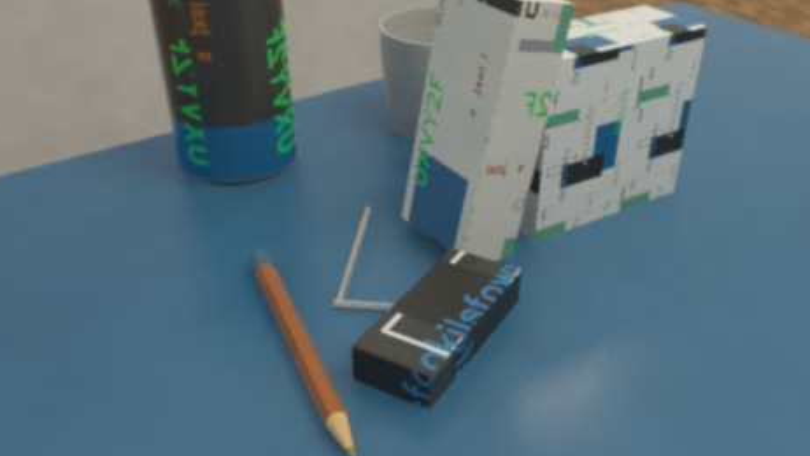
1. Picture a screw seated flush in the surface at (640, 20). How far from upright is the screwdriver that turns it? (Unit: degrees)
0
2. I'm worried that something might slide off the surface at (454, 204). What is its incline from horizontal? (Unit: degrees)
78
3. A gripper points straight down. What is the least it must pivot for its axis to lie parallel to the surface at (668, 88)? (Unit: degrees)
0
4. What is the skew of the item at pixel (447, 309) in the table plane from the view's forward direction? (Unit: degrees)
32
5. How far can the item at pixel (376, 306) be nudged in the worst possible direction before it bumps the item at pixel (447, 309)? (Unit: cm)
0.5
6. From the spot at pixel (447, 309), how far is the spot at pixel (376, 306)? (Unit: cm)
4.0
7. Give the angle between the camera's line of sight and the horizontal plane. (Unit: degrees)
31
